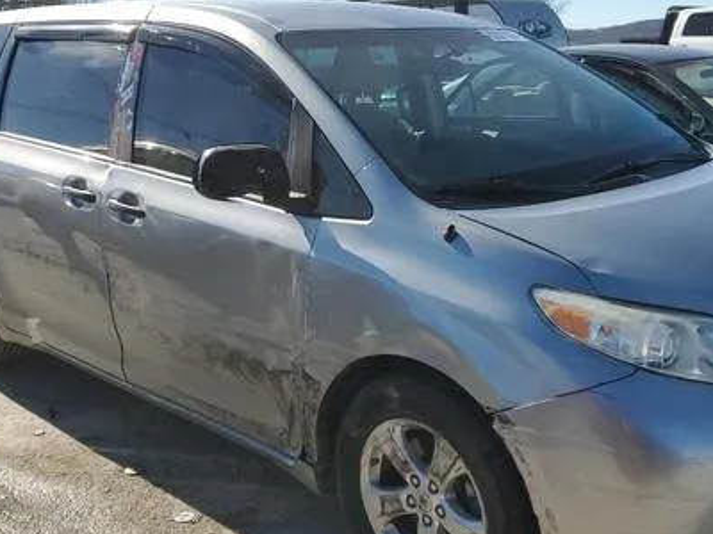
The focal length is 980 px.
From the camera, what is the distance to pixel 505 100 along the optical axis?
3.67 metres

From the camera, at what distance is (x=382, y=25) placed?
147 inches

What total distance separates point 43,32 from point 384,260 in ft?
8.08

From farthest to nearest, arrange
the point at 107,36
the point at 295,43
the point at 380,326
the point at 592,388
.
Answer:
the point at 107,36 > the point at 295,43 > the point at 380,326 > the point at 592,388

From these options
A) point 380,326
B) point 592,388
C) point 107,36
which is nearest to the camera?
point 592,388

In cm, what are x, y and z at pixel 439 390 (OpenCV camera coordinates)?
(23, 34, 266)

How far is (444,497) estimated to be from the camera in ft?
9.03

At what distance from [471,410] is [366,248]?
1.91 feet

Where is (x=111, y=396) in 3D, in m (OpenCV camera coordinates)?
(-1.19, 0.63, 4.90)

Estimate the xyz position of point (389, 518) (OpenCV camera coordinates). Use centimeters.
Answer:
(10, 76, 297)

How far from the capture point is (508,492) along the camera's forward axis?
2.54m

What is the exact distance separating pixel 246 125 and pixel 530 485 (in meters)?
1.59

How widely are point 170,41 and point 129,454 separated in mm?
1734

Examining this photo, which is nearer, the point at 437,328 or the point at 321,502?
the point at 437,328

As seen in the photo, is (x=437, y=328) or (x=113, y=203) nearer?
(x=437, y=328)

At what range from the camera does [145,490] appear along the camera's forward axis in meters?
3.91

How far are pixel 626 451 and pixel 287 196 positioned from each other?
1.37 meters

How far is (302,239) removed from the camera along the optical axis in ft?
10.0

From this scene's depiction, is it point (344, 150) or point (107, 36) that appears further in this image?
point (107, 36)

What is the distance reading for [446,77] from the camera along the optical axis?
12.0 feet

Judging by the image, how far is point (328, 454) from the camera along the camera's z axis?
10.3 ft

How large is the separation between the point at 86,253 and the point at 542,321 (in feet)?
6.93

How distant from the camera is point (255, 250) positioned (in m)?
3.19
